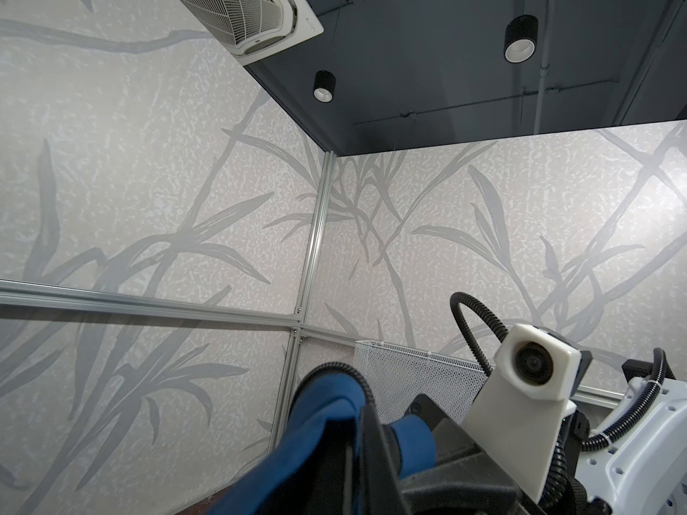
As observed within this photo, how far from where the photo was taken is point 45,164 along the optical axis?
450 mm

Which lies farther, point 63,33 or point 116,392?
point 116,392

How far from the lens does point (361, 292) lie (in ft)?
2.887

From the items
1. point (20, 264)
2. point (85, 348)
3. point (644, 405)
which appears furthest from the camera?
point (85, 348)

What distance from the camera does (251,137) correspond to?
0.757m

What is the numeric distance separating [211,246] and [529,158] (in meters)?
0.812

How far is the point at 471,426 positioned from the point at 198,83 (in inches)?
29.36

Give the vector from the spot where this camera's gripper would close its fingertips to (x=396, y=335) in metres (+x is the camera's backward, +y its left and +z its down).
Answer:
(-0.705, -0.146, 0.152)

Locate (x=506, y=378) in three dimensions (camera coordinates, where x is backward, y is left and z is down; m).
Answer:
(-0.162, -0.094, 0.065)

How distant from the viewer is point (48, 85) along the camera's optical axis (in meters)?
0.445

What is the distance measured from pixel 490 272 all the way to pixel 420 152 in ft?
1.313

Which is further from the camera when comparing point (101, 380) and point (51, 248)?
point (101, 380)

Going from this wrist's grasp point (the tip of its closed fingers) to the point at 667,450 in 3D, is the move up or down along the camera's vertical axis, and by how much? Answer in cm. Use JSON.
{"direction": "down", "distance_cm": 11.4}

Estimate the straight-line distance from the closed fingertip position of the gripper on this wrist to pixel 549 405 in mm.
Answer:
123

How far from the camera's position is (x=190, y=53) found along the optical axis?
24.13 inches

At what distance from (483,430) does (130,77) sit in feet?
2.317

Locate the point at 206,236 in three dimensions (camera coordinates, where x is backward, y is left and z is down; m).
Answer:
(-0.676, 0.311, -0.045)

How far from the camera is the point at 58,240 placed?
0.467 metres

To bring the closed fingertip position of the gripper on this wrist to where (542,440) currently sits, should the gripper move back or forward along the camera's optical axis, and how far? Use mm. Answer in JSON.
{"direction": "forward", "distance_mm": 56}

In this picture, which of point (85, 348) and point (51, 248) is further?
point (85, 348)

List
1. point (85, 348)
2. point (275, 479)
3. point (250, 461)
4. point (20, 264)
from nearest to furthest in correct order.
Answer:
point (275, 479), point (20, 264), point (85, 348), point (250, 461)

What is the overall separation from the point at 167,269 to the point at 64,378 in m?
0.218

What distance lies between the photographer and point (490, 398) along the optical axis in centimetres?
17.4

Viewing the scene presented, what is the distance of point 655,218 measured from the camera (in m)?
0.578

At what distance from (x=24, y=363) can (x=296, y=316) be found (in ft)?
1.853

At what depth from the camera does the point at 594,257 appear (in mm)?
616

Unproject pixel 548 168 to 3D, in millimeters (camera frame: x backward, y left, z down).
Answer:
(-692, -510, -206)
